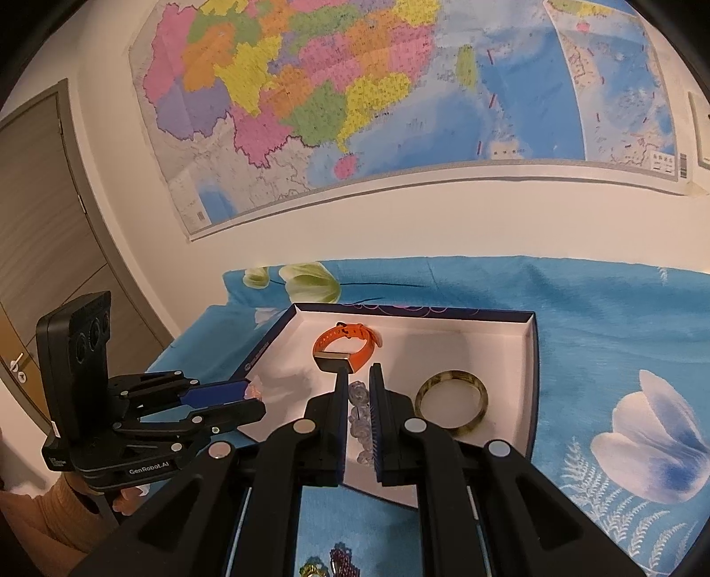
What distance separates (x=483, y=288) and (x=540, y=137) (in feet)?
0.592

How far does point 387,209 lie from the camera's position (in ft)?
1.042

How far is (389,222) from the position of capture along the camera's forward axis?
0.329 metres

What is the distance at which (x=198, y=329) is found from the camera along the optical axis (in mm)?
472

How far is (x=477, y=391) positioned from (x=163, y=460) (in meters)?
0.232

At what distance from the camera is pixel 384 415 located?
0.084 metres

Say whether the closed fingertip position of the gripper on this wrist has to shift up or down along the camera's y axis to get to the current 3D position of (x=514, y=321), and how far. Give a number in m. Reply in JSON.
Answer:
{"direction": "up", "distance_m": 0.023}

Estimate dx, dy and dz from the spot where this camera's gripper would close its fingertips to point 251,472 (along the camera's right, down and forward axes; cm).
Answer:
(-3.2, 1.2, -6.5)

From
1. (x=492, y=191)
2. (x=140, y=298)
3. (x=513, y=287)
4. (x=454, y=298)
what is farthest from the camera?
(x=140, y=298)

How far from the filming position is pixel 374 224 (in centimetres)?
34.0

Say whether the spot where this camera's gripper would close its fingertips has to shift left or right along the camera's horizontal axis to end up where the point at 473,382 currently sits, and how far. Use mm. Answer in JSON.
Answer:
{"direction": "right", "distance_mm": 99}

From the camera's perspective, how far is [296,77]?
23.7 centimetres

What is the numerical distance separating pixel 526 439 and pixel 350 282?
301 mm

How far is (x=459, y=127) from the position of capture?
214mm

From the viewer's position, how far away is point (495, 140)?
0.675 feet

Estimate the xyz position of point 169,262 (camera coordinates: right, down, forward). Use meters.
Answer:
(-0.631, -0.149, 0.751)

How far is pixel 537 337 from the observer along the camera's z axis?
19.3 centimetres

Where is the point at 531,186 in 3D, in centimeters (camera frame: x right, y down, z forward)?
(17.9, -12.4, 21.7)

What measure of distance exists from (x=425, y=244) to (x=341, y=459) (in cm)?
29.5

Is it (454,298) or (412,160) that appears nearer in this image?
(412,160)

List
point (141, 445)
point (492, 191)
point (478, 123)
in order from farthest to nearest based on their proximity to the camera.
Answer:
point (492, 191), point (478, 123), point (141, 445)

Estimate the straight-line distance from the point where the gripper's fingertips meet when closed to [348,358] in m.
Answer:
0.131

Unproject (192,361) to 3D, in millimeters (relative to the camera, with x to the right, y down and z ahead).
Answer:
(-269, 90, 383)

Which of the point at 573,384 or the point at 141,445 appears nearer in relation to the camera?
the point at 141,445

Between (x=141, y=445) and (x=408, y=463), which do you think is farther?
(x=141, y=445)

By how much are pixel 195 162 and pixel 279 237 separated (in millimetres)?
250

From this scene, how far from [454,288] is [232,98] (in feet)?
1.374
